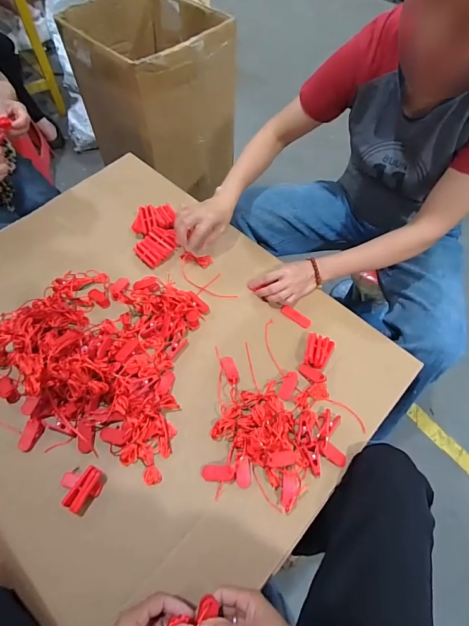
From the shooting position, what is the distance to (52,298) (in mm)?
645

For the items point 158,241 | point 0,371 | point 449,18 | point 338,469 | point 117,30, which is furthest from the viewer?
point 117,30

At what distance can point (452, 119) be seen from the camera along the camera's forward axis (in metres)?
0.572

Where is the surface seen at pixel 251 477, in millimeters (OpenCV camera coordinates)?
(25, 248, 537)

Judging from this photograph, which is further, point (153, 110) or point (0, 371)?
point (153, 110)

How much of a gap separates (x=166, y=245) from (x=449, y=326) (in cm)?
57.0

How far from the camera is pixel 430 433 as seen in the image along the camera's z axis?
3.299 ft

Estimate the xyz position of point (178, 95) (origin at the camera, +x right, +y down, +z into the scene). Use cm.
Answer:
(-14.5, -56.3, 92.1)

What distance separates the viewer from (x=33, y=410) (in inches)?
21.80

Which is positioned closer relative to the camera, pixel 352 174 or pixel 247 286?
pixel 247 286

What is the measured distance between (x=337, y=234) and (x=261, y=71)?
184.0 cm

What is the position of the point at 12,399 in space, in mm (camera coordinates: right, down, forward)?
(-369, 144, 591)

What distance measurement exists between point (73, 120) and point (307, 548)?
180.5 cm

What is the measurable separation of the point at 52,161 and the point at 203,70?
3.270 feet

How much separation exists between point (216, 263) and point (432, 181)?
430 millimetres

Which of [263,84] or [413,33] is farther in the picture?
[263,84]

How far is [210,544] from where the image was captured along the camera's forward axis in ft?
1.636

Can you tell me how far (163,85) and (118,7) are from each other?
1.293ft

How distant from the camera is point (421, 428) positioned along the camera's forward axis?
3.302 feet

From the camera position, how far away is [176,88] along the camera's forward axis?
2.961 ft

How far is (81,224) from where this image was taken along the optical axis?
0.791m

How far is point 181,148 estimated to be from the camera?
102.9 centimetres

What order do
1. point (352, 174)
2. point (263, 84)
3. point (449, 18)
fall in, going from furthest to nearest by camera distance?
point (263, 84) → point (352, 174) → point (449, 18)
